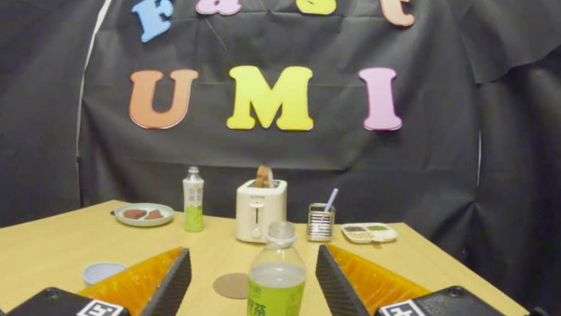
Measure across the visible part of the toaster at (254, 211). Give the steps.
Physical span ≈ 12.7 cm
Endpoints: (236, 211), (285, 212)
Span in the image = √((285 - 236)² + (212 - 211)²) = 49 px
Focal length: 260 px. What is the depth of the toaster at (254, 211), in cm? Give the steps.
Depth = focal length × physical span / span in the image = 260 × 12.7 / 49 = 67.4 cm
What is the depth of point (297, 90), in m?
0.943
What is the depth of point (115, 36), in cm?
104.4
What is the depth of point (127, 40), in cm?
104.0
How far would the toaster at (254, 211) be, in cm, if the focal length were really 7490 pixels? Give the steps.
Depth = focal length × physical span / span in the image = 7490 × 12.7 / 49 = 1941.3 cm
